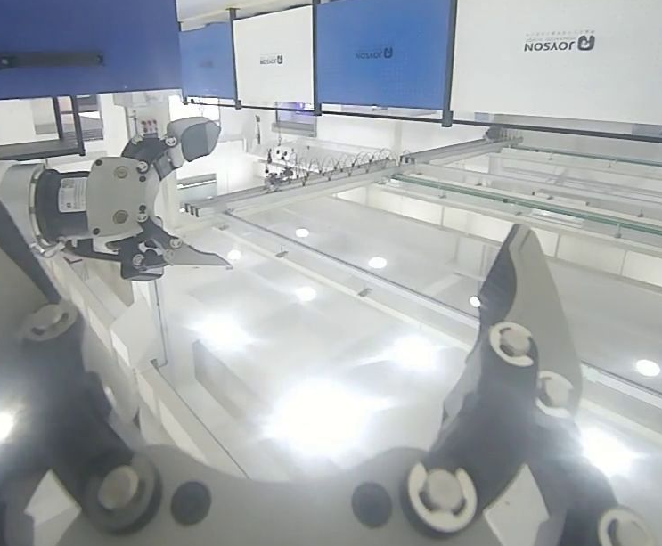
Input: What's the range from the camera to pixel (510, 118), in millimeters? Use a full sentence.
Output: Pixel (510, 118) has a depth from the camera of 2873 millimeters.
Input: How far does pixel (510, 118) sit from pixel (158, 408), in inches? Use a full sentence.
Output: The segment joining pixel (158, 408) and pixel (510, 118) has a length of 230.4 inches.
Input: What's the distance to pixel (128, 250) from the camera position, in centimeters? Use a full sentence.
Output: The camera sees pixel (128, 250) at a depth of 33.6 centimeters.
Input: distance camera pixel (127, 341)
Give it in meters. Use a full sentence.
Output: Along the camera's viewing axis, pixel (127, 341) is 6.572 meters out.
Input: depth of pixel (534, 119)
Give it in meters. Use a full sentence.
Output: The camera is separated from pixel (534, 119) by 2.776 meters.
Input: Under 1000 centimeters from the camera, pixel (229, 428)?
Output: yes
